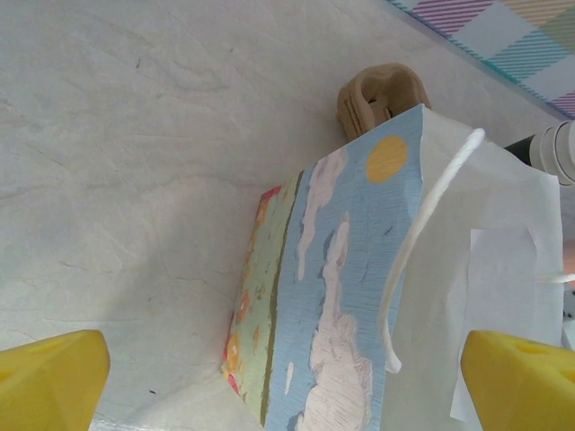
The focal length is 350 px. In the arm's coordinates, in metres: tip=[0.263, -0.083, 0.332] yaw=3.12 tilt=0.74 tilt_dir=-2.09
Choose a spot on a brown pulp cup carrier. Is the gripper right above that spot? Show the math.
Brown pulp cup carrier: at (382, 92)
Where the gripper would land: (167, 298)
Error right in the picture ≈ 0.247 m
Error up in the picture ≈ 0.258 m
Picture right, in the arm's axes = (cos(yaw), sin(yaw)) = (cos(3.12), sin(3.12)) = (-1.000, 0.022)
Picture up, in the arm's axes = (-sin(yaw), cos(yaw)) = (-0.022, -1.000)
Move = error right × picture right + error up × picture up = 0.247 × (-1.000, 0.022) + 0.258 × (-0.022, -1.000) = (-0.253, -0.253) m
Target = tip + move = (0.263, -0.083) + (-0.253, -0.253) = (0.010, -0.336) m
Length of the move = √((-0.253)² + (-0.253)²) = 0.358 m
Lined up (within 0.02 m)? 0.358 ≥ 0.02, so no
